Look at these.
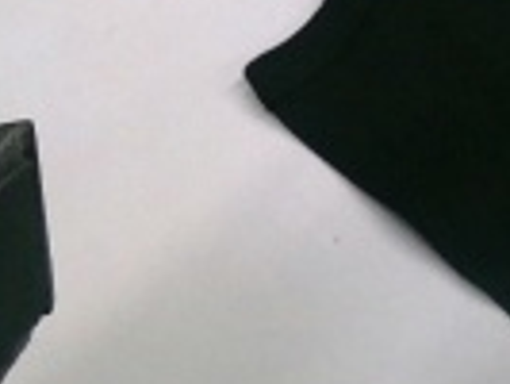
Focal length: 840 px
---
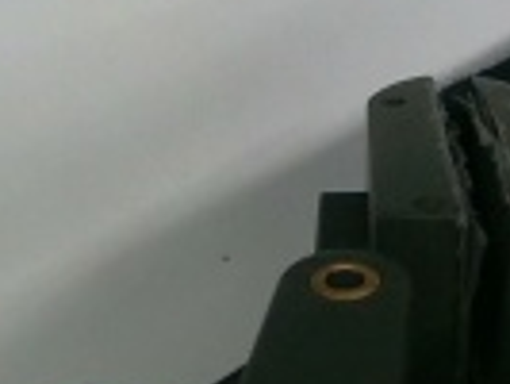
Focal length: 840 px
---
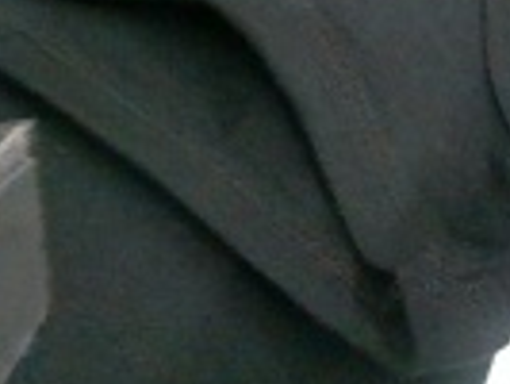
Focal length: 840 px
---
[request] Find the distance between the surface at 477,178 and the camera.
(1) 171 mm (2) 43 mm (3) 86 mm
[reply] 1
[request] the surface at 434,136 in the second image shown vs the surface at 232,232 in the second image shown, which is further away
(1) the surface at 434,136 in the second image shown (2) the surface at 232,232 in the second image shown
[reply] 2
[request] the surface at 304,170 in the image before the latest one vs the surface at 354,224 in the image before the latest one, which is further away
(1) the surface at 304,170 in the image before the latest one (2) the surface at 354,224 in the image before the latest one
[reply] 1
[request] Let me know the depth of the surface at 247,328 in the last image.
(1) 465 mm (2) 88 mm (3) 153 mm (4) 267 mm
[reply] 3
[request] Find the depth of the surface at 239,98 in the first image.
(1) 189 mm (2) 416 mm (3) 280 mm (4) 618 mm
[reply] 3
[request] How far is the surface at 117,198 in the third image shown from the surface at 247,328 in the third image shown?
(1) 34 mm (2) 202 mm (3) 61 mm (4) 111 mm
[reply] 1
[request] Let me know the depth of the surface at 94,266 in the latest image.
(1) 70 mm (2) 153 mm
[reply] 2
